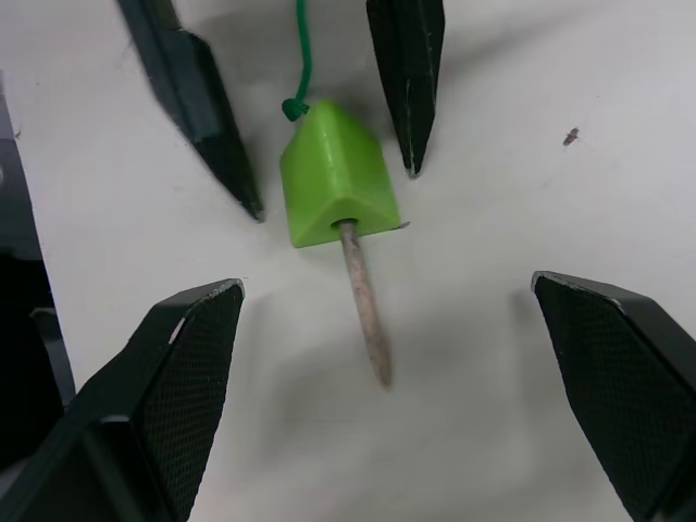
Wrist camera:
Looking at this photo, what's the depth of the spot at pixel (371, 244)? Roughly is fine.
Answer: approximately 5 inches
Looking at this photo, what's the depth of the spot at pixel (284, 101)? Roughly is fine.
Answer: approximately 5 inches
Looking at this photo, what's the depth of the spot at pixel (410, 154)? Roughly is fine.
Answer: approximately 5 inches
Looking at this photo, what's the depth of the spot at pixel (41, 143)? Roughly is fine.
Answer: approximately 5 inches
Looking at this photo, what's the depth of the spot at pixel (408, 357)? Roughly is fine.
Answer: approximately 4 inches
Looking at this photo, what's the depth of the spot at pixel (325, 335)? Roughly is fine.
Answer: approximately 5 inches
